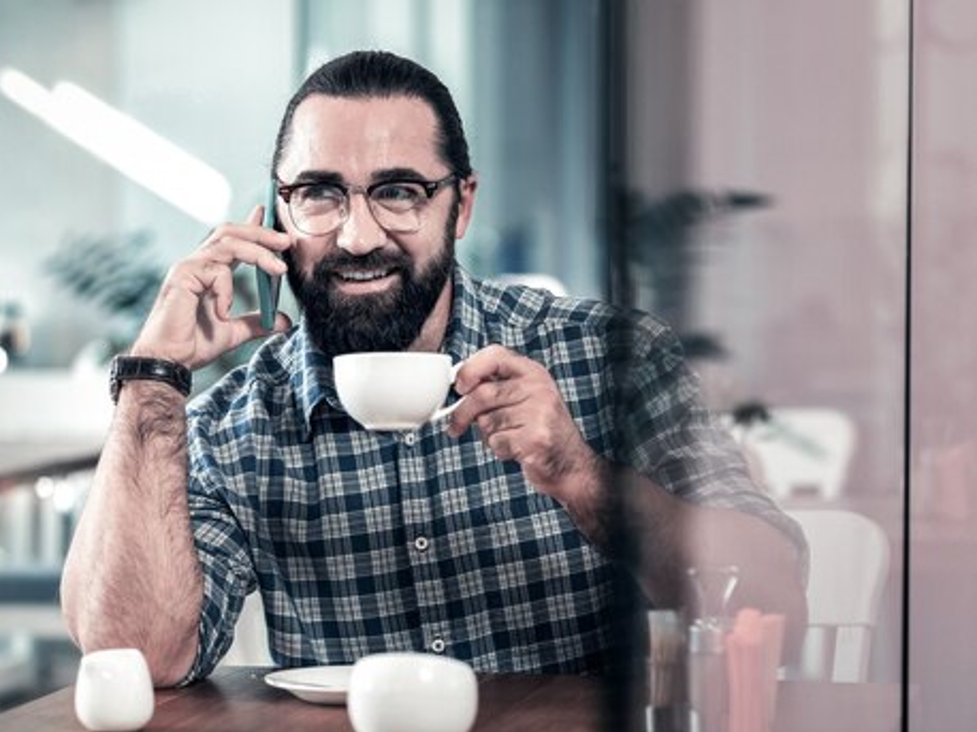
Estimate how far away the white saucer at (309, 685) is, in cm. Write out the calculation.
Endpoints: (263, 680), (350, 680)
Physical size ≈ 6.0 cm
Size in the image = 350 − 263 = 87 px
Focal length ≈ 3060 px
Distance from the camera = focal length × physical size / size in the image = 3060 × 6.0 / 87 = 211.0 cm
